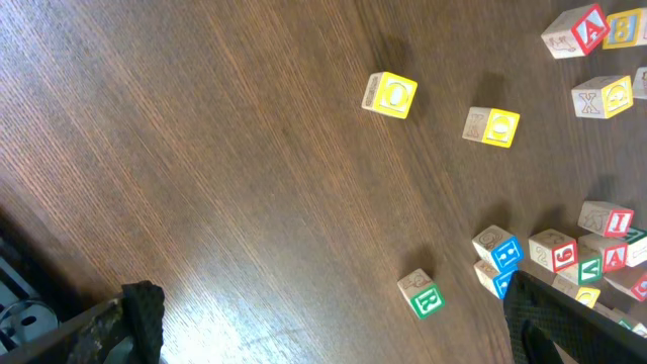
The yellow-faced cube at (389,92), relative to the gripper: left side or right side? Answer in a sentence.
Aligning the TCP with the yellow-faced cube at (389,92) requires a shift to the right.
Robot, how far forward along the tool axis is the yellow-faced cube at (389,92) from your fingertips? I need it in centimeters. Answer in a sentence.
In the gripper's forward direction, the gap from the tips to the yellow-faced cube at (389,92) measures 19.3 cm.
